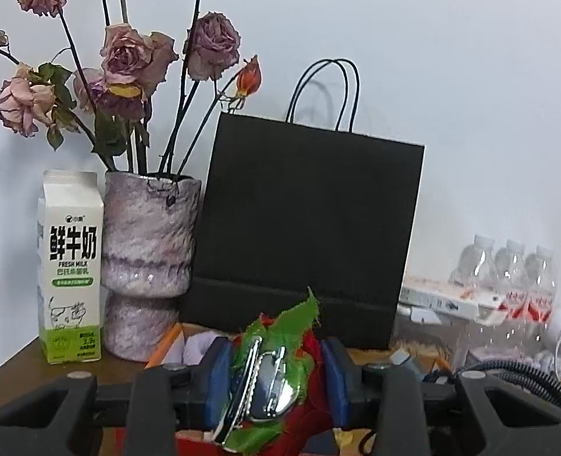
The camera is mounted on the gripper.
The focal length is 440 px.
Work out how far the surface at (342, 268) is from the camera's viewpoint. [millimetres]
520 mm
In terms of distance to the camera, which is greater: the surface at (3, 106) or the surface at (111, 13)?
The surface at (111, 13)
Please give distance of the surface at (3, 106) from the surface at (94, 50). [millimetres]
272 mm
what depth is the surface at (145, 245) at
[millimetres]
498 mm
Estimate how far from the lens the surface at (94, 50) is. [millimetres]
588 mm
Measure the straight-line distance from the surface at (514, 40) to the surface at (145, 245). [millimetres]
645 mm
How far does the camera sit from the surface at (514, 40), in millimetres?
594 mm
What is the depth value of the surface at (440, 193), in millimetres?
627 mm
